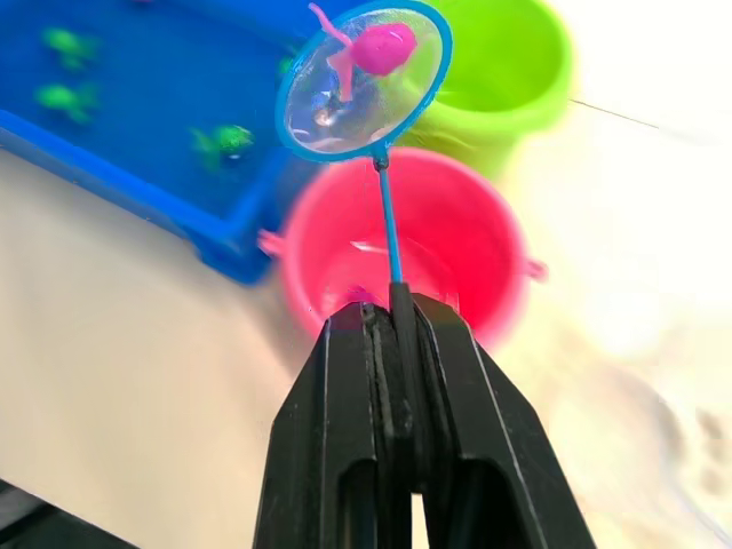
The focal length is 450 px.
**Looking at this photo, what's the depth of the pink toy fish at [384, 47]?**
168 millimeters.

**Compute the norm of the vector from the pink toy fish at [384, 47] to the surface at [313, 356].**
139 millimeters.

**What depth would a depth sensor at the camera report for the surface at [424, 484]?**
61 millimeters.

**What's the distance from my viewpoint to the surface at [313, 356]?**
70 millimeters.

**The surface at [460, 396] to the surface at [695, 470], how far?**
299 millimeters.

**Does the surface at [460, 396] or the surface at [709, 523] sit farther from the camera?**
The surface at [709, 523].

